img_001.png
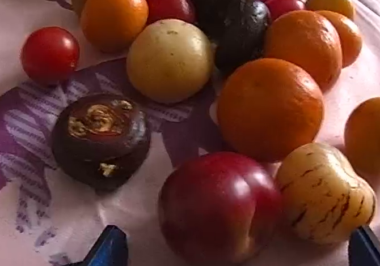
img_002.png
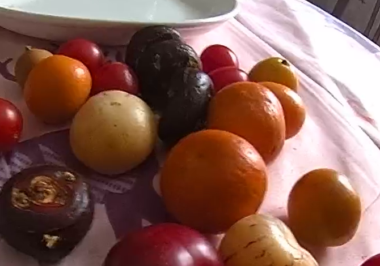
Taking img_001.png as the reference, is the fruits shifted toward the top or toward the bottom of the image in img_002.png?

toward the bottom

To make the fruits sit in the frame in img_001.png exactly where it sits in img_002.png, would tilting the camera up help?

yes

